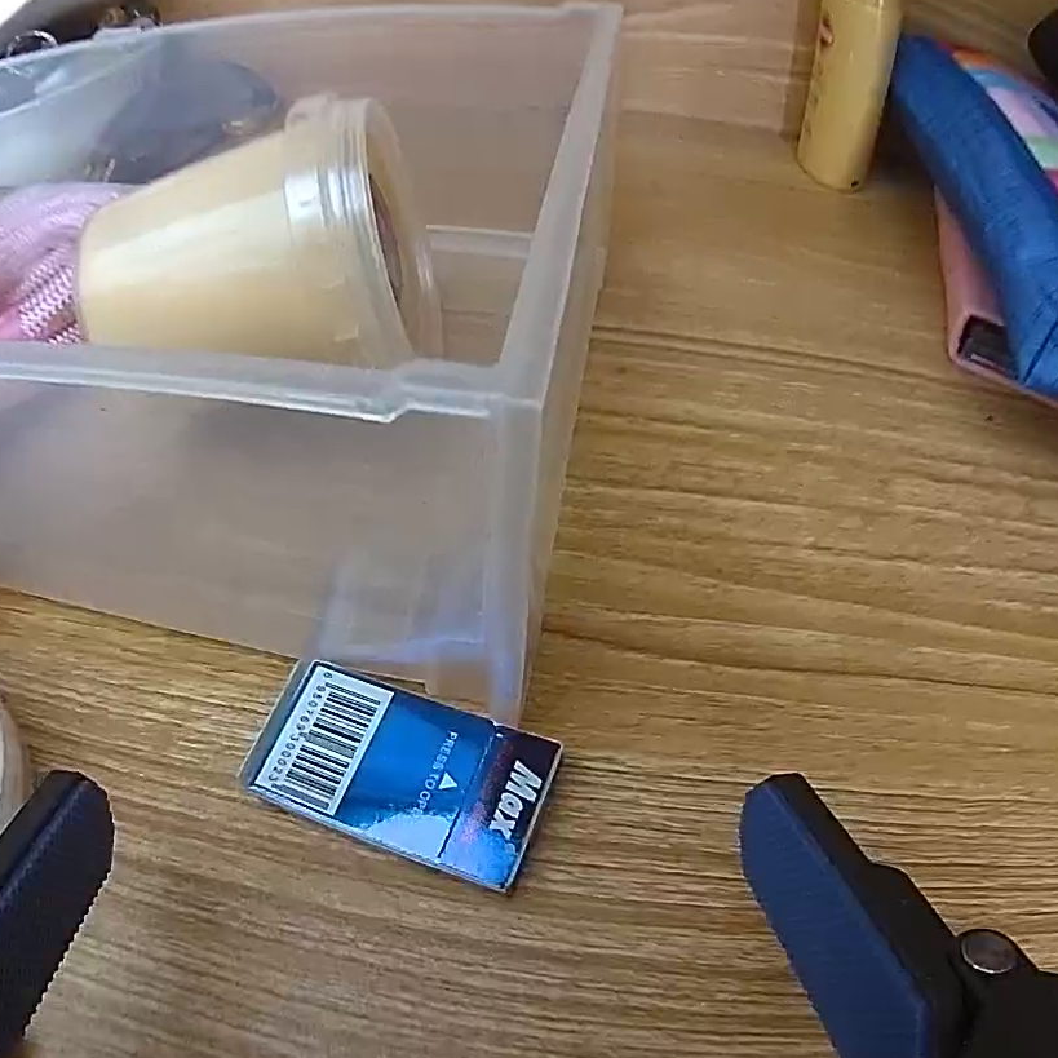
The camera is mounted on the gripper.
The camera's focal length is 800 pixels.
<question>What is the depth value of the small blue Max staple box? (in cm) Leave out the unit.</question>
<answer>12.7</answer>
<question>Could you tell me how long the small blue Max staple box is in the real world? (in cm) Leave out the unit.</question>
<answer>4.9</answer>
